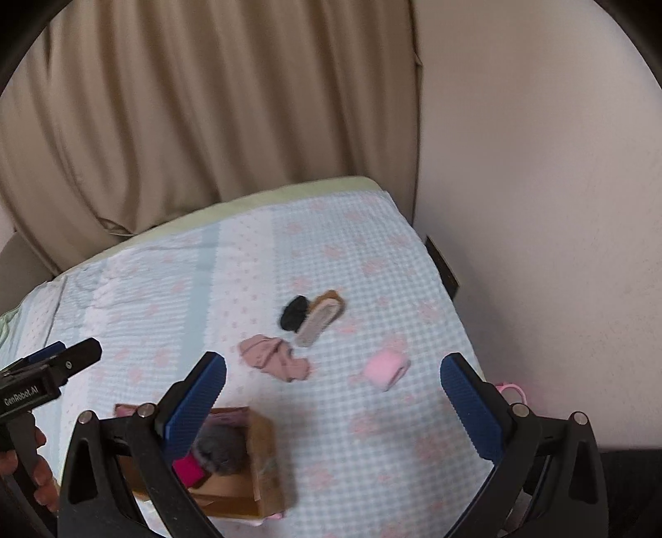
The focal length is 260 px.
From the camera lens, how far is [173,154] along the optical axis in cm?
70.2

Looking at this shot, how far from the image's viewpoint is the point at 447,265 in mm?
781

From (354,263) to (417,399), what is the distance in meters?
0.33

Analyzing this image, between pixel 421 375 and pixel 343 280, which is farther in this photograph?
pixel 343 280

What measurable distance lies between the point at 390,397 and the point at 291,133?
85.4 cm

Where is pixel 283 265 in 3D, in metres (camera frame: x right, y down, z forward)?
(-0.116, -0.037, 0.616)

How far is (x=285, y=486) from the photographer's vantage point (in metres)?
0.30

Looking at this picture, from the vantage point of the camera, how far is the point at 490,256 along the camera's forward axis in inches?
21.12

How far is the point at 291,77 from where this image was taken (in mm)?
631

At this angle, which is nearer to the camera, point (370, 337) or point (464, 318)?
point (370, 337)

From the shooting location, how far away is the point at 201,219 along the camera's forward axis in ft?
2.68

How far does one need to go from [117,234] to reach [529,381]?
154.6 centimetres

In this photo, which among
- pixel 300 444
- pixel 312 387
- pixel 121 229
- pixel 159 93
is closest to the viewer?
pixel 300 444

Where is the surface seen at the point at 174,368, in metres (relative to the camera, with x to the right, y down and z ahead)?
(-0.344, 0.191, 0.461)

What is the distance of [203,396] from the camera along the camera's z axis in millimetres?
82

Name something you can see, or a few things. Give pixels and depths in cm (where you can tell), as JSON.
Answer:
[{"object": "box", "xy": [265, 455], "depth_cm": 29.6}, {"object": "plain pinkish wall", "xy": [538, 165]}, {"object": "pink roll", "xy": [384, 368], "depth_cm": 38.4}]

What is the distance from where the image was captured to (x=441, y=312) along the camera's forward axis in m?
0.47

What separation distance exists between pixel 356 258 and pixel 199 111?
71.3 centimetres
